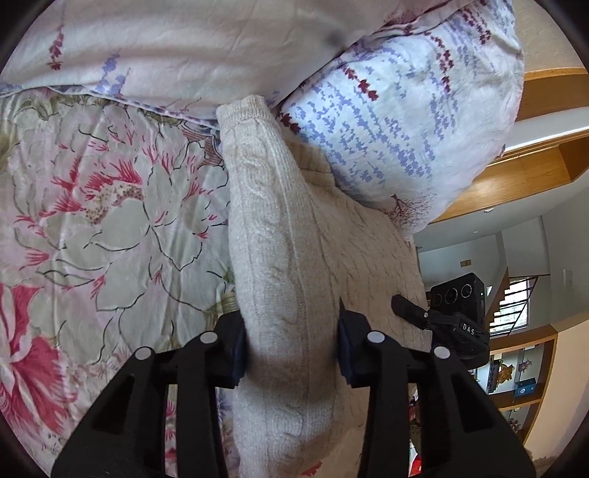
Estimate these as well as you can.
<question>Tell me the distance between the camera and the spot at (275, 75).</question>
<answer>11.8 cm</answer>
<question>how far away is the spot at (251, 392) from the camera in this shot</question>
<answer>8.1 cm</answer>
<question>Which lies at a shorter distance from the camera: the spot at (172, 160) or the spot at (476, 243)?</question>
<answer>The spot at (172, 160)</answer>
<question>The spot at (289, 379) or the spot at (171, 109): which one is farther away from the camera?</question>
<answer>The spot at (171, 109)</answer>
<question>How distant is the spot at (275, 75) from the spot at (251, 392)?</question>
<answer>17.7 cm</answer>
